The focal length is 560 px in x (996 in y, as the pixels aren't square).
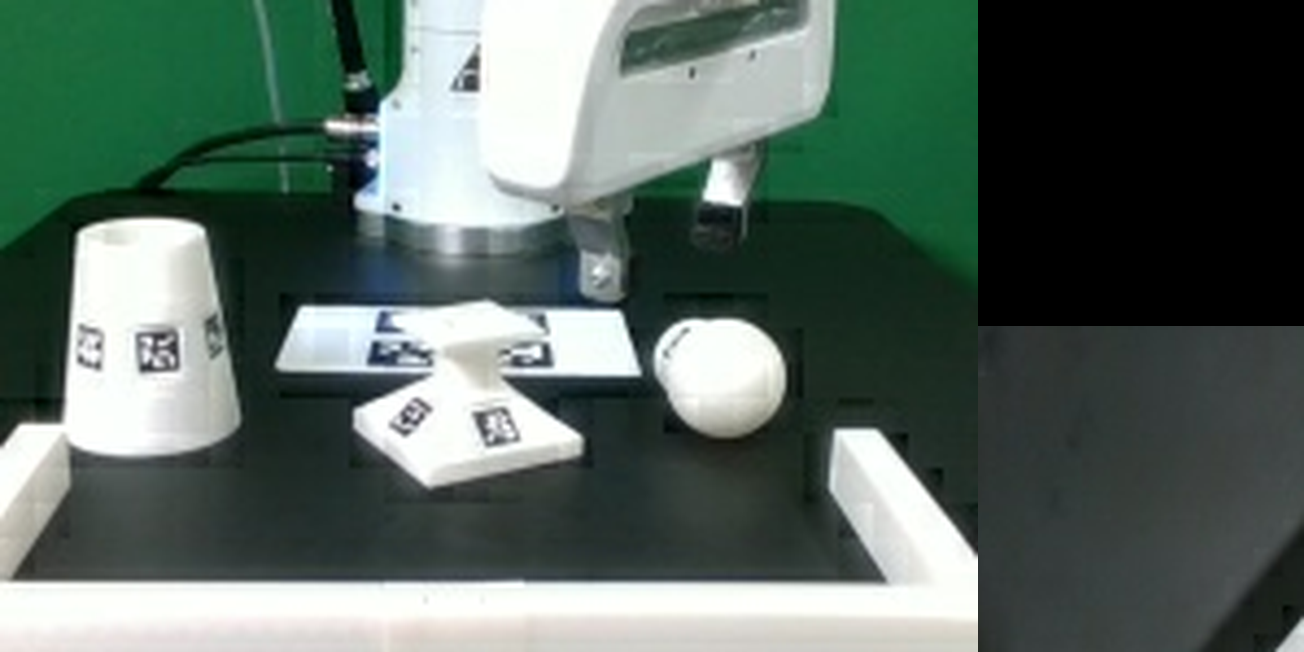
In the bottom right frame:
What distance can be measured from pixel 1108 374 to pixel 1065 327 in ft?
0.06

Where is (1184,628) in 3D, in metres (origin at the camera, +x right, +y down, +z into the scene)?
(0.016, 0.030, 0.222)

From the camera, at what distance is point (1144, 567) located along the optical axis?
0.705ft

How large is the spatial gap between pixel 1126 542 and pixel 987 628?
56 millimetres

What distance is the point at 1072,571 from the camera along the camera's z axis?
0.695ft

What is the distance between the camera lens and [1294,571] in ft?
0.73

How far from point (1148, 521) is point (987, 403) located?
64 millimetres

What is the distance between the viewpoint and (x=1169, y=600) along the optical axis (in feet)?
0.72

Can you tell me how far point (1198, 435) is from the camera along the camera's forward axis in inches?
8.14

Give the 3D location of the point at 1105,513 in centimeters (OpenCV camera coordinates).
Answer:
(-1.3, 0.5, 20.9)

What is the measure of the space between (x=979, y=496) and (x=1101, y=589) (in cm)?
5.0

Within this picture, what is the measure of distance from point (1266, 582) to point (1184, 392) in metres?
0.05

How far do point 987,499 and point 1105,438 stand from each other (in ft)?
0.15

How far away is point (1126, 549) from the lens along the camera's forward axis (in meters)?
0.21

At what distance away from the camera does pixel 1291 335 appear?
204 mm

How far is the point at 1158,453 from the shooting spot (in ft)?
0.68

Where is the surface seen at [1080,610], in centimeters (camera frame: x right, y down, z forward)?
(-2.3, 2.6, 21.5)

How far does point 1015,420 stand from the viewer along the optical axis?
0.20 meters
